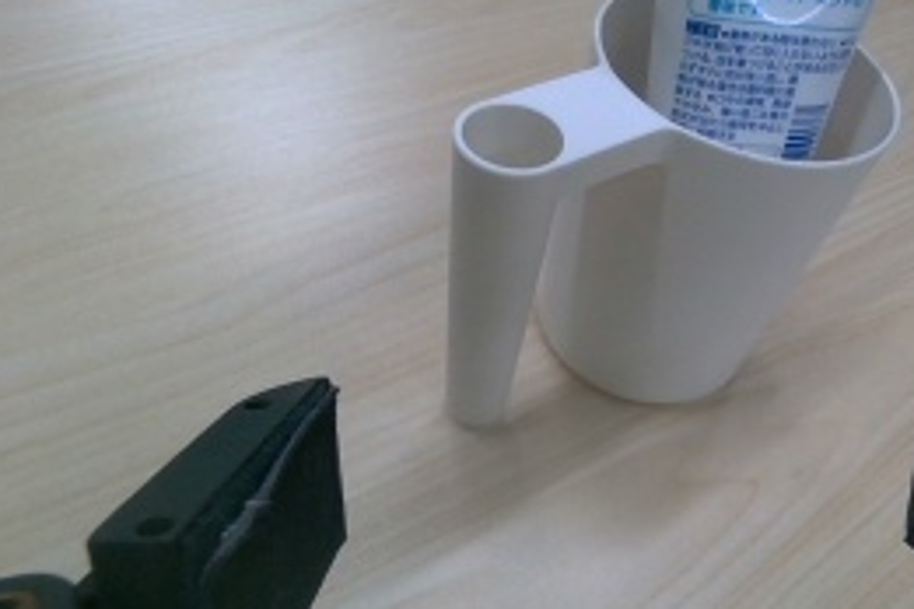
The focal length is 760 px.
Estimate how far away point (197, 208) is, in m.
0.252
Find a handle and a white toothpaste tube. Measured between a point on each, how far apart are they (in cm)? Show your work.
Handle: at (551, 138), depth ≈ 15.0 cm
White toothpaste tube: at (761, 12), depth ≈ 16.0 cm
Gap in the image plane ≈ 5.3 cm
Depth gap = 16.0 - 15.0 = 1.0 cm
Distance = √(gap in the image plane² + depth gap²) = √(5.3² + 1.0²) = 5.4 cm
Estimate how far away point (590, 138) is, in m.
0.147
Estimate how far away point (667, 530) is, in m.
0.212
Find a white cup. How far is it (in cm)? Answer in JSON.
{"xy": [670, 225], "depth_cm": 17.2}
